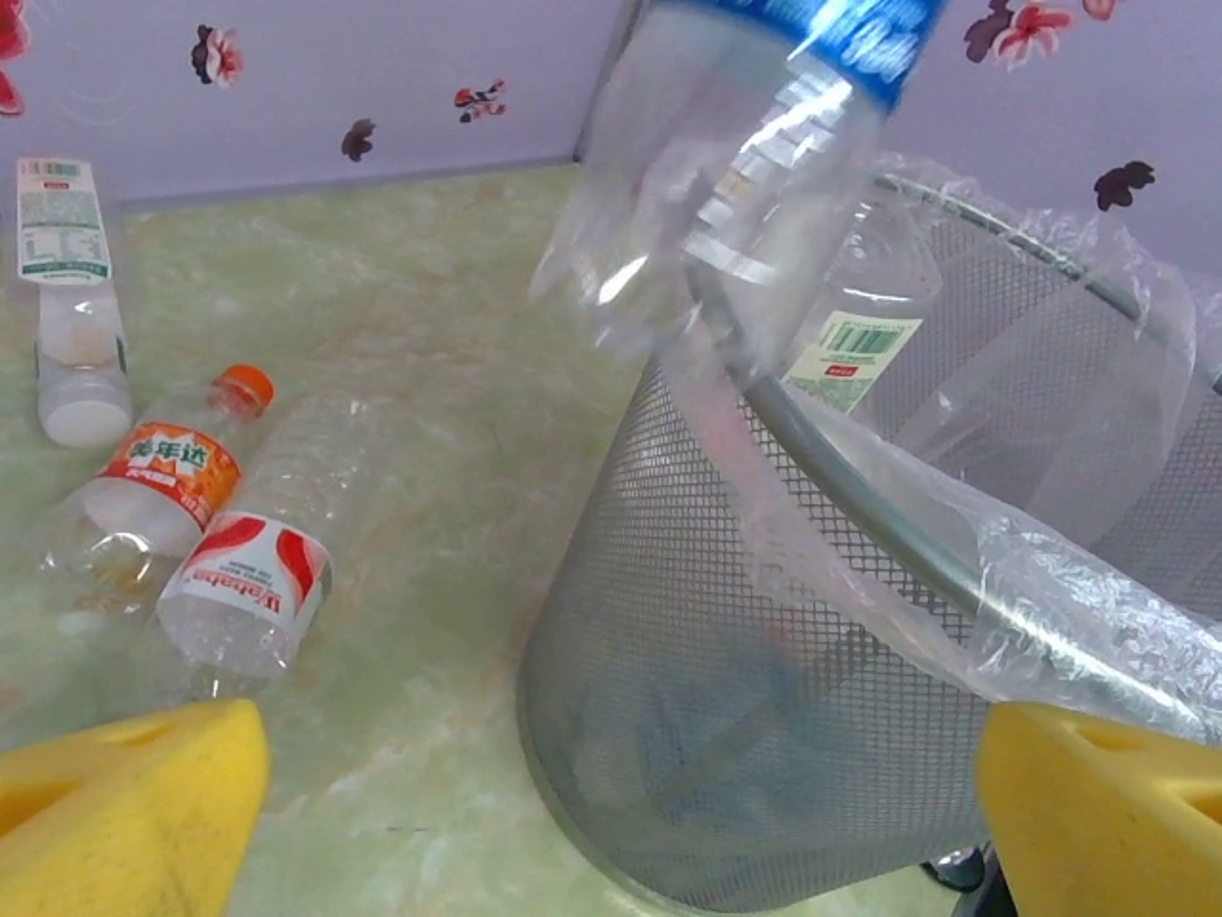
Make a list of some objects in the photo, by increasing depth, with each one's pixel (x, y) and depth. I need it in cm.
metal mesh trash can: [707, 742]; 27.3 cm
clear plastic bag: [1060, 419]; 35.7 cm
white cap plastic bottle: [62, 247]; 42.1 cm

